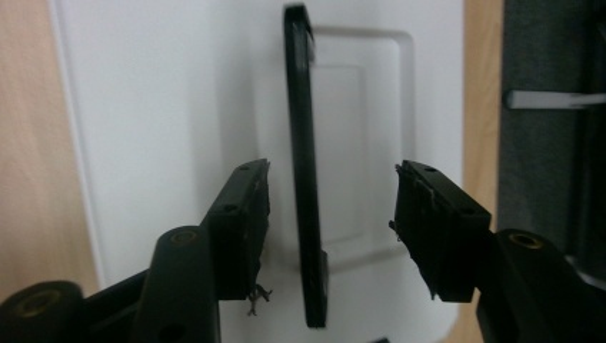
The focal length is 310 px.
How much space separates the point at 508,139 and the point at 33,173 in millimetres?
1413

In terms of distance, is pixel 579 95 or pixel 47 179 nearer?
pixel 47 179

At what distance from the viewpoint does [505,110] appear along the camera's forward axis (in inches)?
46.60

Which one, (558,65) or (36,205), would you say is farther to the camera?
(558,65)

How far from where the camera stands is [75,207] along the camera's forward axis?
229mm

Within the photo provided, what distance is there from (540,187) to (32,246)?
5.371 ft

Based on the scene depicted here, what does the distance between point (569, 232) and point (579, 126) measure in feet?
1.590

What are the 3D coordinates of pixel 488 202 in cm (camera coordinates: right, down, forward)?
(23.2, 3.9, 38.6)

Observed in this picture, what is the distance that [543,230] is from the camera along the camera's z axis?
1.361m

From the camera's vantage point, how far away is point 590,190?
1422 millimetres

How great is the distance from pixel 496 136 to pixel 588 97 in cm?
125.3

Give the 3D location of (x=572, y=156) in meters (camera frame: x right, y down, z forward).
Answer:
(1.193, -0.064, 1.362)

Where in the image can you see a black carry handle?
[305,177]

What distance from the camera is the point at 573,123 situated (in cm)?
133.5

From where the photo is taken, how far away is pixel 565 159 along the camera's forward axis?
134.8cm

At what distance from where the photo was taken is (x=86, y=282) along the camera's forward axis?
23.8 centimetres

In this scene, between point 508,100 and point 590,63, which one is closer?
point 508,100

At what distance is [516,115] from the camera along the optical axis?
1.209 meters
